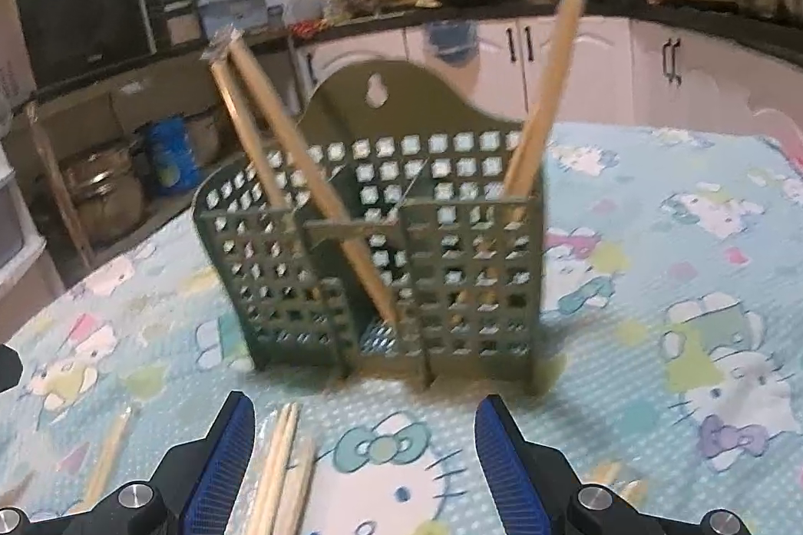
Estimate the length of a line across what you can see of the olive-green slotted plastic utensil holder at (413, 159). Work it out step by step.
Actual size: about 17.6 cm
Opposite edges: (361, 373), (376, 62)
Size in the image = sqrt((376 - 361)^2 + (373 - 62)^2) = 311 px
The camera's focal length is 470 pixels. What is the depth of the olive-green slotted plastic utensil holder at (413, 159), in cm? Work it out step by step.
Depth = focal length * actual size / size in the image = 470 * 17.6 / 311 = 26.6 cm
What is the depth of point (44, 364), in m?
0.34
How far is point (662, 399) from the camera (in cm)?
20.3
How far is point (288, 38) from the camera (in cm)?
159.3
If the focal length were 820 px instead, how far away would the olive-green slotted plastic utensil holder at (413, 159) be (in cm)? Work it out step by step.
Depth = focal length * actual size / size in the image = 820 * 17.6 / 311 = 46.4 cm
